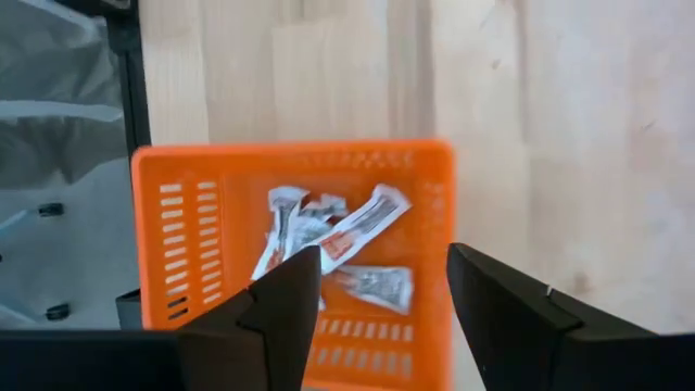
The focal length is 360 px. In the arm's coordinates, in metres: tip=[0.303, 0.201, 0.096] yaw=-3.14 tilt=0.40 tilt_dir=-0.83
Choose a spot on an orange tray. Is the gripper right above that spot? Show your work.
Orange tray: at (201, 185)
Spot straight below the gripper: (412, 219)
Offset right in the picture ≈ -0.122 m
Offset up in the picture ≈ 0.018 m
Picture right, in the arm's axes = (cos(yaw), sin(yaw)) = (cos(-3.14), sin(-3.14)) = (-1.000, -0.002)
Picture up, in the arm's axes = (-sin(yaw), cos(yaw)) = (0.002, -1.000)
Move = offset right × picture right + offset up × picture up = -0.122 × (-1.000, -0.002) + 0.018 × (0.002, -1.000) = (0.122, -0.018) m
Target = tip + move = (0.303, 0.201) + (0.122, -0.018) = (0.425, 0.183) m
Distance to move = √(0.122² + (-0.018)²) = 0.123 m
Lined up (within 0.02 m)? 0.123 ≥ 0.02, so no
